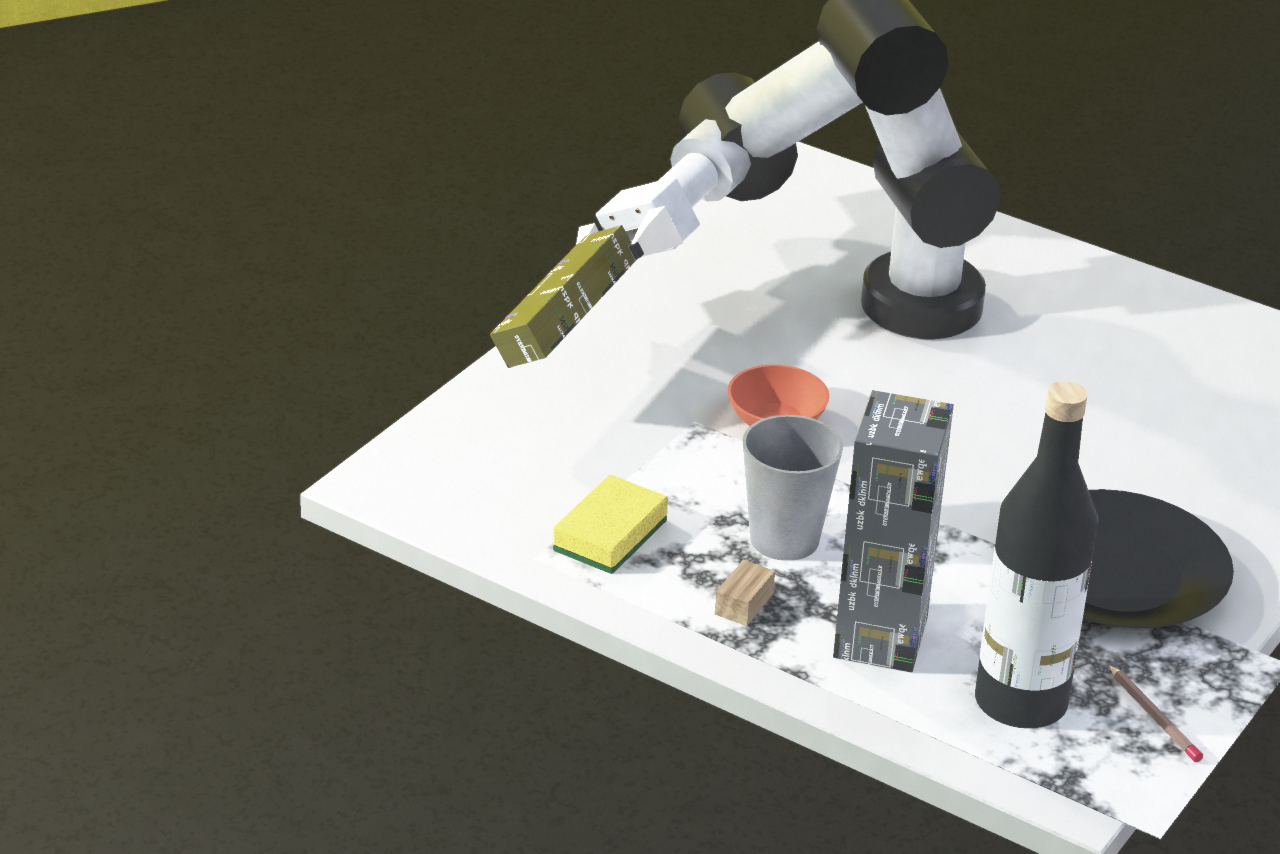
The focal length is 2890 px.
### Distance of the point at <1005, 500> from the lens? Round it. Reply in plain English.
Roughly 7 feet from the viewpoint.

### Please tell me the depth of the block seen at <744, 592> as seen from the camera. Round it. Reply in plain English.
I'd estimate 8 feet.

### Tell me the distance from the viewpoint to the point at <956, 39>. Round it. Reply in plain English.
Roughly 17 feet from the viewpoint.

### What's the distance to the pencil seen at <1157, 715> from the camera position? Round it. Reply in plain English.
The pencil seen at <1157, 715> sits about 8 feet away.

